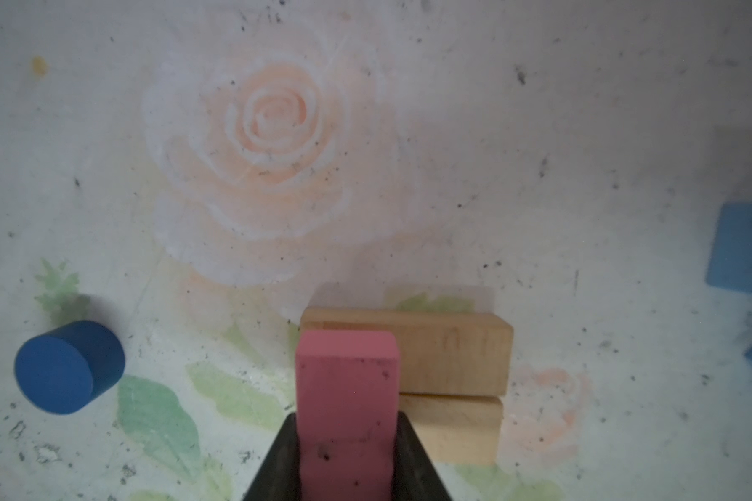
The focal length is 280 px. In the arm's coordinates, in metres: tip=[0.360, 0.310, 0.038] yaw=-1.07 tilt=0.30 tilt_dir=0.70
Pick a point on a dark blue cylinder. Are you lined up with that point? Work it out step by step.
Dark blue cylinder: pixel (69, 363)
Going straight down, the gripper lands at: (342, 429)
Gap right in the picture ≈ -0.101 m
Gap up in the picture ≈ 0.016 m
Picture right, in the arm's axes = (cos(yaw), sin(yaw)) = (cos(-1.07), sin(-1.07)) = (0.480, -0.877)
Picture up, in the arm's axes = (-sin(yaw), cos(yaw)) = (0.877, 0.480)
Move = gap right · picture right + gap up · picture up = -0.101 · (0.480, -0.877) + 0.016 · (0.877, 0.480) = (-0.034, 0.096) m
Goal = tip + move = (0.360, 0.310) + (-0.034, 0.096) = (0.326, 0.406) m
Distance to move = √((-0.034)² + 0.096²) = 0.102 m
Lined up (within 0.02 m)? 0.102 ≥ 0.02, so no
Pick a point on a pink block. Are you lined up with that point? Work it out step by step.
Pink block: pixel (347, 363)
Going straight down, the gripper lands at: (342, 429)
Gap right in the picture ≈ 0.002 m
Gap up in the picture ≈ 0.029 m
Picture right, in the arm's axes = (cos(yaw), sin(yaw)) = (cos(-1.07), sin(-1.07)) = (0.480, -0.877)
Picture up, in the arm's axes = (-sin(yaw), cos(yaw)) = (0.877, 0.480)
Move = gap right · picture right + gap up · picture up = 0.002 · (0.480, -0.877) + 0.029 · (0.877, 0.480) = (0.026, 0.012) m
Goal = tip + move = (0.360, 0.310) + (0.026, 0.012) = (0.386, 0.322) m
Distance to move = √(0.026² + 0.012²) = 0.029 m
Lined up (within 0.02 m)? 0.029 ≥ 0.02, so no
